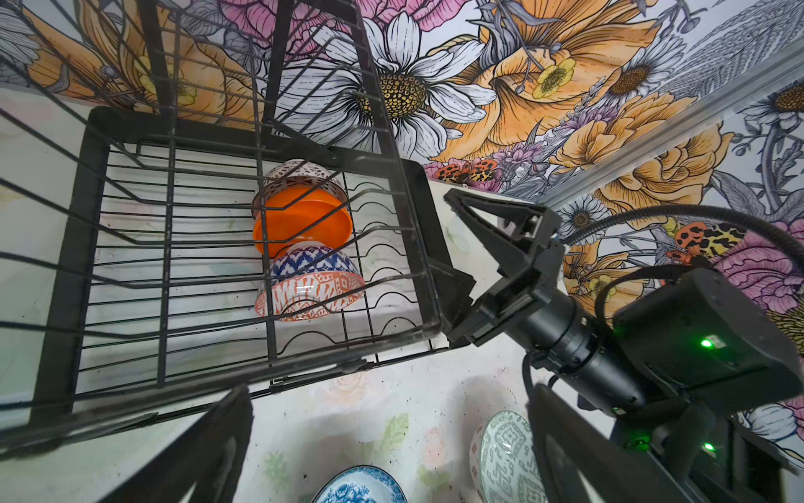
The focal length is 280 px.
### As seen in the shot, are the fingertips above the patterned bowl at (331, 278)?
No.

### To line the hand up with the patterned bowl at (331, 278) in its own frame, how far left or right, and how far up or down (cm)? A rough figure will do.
Shift 6 cm to the left and 7 cm down.

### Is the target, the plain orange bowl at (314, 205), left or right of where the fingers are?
left

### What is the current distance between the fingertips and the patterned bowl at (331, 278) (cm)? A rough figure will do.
Close to 20 cm.

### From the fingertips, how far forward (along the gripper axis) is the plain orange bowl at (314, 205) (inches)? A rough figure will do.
That'd be 9 in.

